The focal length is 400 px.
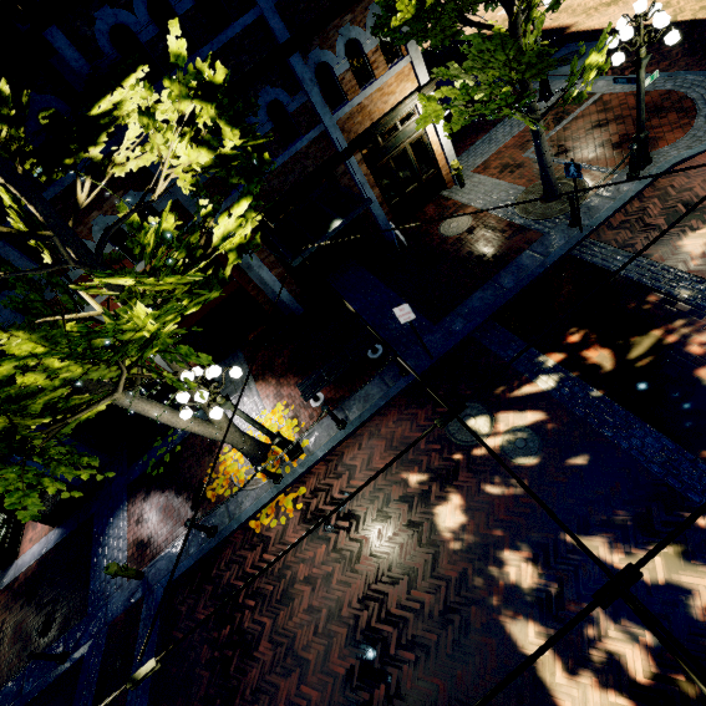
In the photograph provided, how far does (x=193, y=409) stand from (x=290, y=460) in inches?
201

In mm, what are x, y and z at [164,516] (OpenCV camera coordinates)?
(-5050, 4357, 10998)

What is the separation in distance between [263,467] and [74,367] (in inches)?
179

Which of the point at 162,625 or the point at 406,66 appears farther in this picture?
the point at 406,66

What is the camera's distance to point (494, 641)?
6.17 m

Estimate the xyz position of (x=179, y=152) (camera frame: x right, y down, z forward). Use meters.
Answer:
(-2.66, -3.10, 6.04)

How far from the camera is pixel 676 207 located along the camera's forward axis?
8.85 meters

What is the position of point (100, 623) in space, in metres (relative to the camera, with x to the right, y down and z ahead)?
(-6.04, 6.44, 9.92)

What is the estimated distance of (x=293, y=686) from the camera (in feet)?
23.6

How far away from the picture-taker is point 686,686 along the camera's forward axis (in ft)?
16.5

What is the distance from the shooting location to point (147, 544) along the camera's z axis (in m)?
10.7

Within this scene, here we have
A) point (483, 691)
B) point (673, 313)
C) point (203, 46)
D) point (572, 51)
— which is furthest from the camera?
point (572, 51)

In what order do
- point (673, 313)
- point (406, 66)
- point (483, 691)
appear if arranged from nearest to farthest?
point (483, 691) < point (673, 313) < point (406, 66)

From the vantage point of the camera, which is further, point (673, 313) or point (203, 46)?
point (203, 46)

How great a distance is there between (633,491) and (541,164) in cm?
794

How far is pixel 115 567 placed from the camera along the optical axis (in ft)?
31.2

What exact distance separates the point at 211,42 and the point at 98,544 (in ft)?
43.5

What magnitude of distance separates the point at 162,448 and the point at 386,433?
7.68 meters

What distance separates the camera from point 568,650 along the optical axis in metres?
5.72

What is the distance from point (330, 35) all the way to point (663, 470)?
38.1 ft

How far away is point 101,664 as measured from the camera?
9265 millimetres

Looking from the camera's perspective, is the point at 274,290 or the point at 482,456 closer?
the point at 482,456

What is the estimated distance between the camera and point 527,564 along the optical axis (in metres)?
6.50
